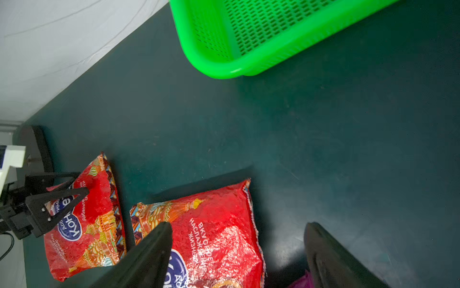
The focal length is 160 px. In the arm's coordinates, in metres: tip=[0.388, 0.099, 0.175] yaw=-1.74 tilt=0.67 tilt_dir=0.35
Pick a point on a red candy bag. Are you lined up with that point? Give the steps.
Red candy bag: pixel (216, 258)
Where the gripper would land, going straight down: (272, 188)
Gap right in the picture ≈ -0.070 m
Gap up in the picture ≈ -0.084 m
Picture right, in the arm's axes = (cos(yaw), sin(yaw)) = (cos(-1.74), sin(-1.74)) = (-0.168, -0.986)
Picture up, in the arm's axes = (-sin(yaw), cos(yaw)) = (0.986, -0.168)
Move = gap right * picture right + gap up * picture up = -0.070 * (-0.168, -0.986) + (-0.084) * (0.986, -0.168) = (-0.071, 0.083) m
New position = tip + move = (0.388, 0.099) + (-0.071, 0.083) = (0.317, 0.182) m
Distance to move = sqrt((-0.071)^2 + 0.083^2) = 0.109 m
Lined up (within 0.02 m)? 0.109 >= 0.02, so no
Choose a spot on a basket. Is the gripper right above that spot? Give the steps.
Basket: pixel (238, 36)
Where the gripper would land, going straight down: (272, 188)
Gap right in the picture ≈ -0.052 m
Gap up in the picture ≈ 0.236 m
Picture right, in the arm's axes = (cos(yaw), sin(yaw)) = (cos(-1.74), sin(-1.74)) = (-0.168, -0.986)
Picture up, in the arm's axes = (-sin(yaw), cos(yaw)) = (0.986, -0.168)
Move = gap right * picture right + gap up * picture up = -0.052 * (-0.168, -0.986) + 0.236 * (0.986, -0.168) = (0.241, 0.012) m
New position = tip + move = (0.388, 0.099) + (0.241, 0.012) = (0.629, 0.111) m
Distance to move = sqrt(0.241^2 + 0.012^2) = 0.241 m
Lined up (within 0.02 m)? 0.241 >= 0.02, so no
